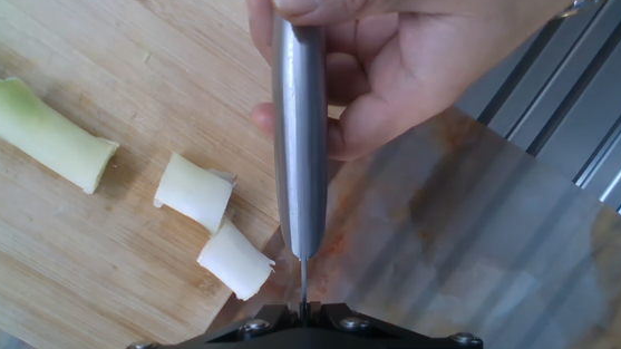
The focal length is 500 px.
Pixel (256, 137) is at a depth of 29.1 cm.
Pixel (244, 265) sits 28.3 cm from the camera.
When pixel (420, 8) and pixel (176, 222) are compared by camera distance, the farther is pixel (176, 222).
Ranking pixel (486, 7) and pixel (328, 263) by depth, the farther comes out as pixel (328, 263).
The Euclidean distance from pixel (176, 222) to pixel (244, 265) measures 4.8 cm.
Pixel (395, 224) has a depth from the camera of 32.8 cm.
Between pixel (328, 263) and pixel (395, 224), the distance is 5.0 cm.
